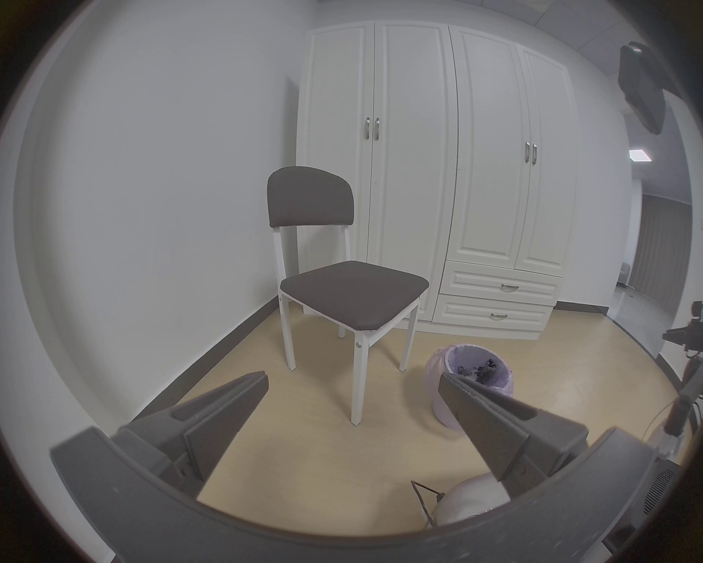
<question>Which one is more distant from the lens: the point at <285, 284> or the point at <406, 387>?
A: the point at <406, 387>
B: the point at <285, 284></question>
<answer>A</answer>
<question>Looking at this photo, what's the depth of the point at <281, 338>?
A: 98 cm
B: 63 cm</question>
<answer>A</answer>
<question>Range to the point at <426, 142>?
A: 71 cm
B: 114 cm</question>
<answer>A</answer>
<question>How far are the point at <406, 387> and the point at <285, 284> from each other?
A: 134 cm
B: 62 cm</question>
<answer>B</answer>
